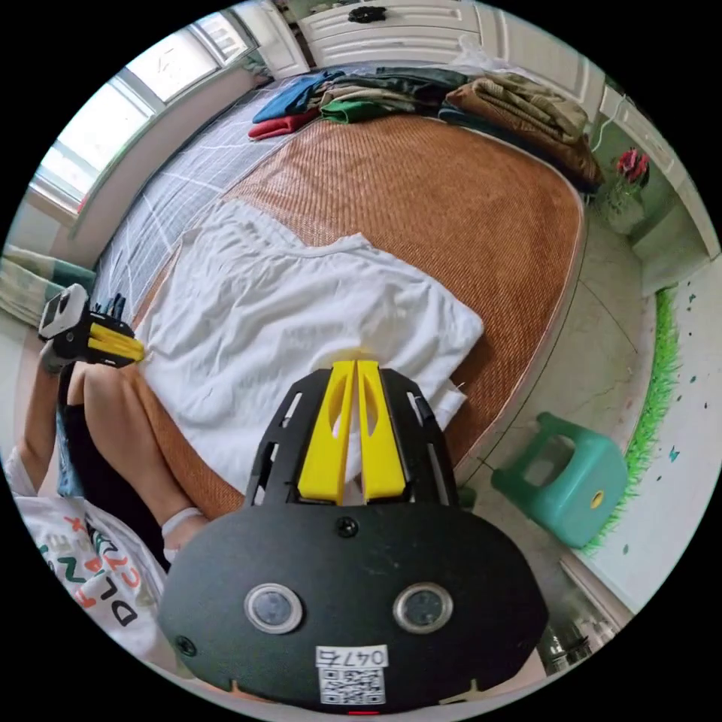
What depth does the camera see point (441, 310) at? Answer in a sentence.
That's 183 mm.
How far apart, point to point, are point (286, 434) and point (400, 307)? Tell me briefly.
Best guess: 152 mm.
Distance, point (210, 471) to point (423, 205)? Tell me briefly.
Roughly 434 mm.
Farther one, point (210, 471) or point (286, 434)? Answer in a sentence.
Point (210, 471) sits farther back.
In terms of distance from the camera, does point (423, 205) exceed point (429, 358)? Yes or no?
yes
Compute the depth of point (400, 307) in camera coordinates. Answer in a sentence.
I'd estimate 188 mm.
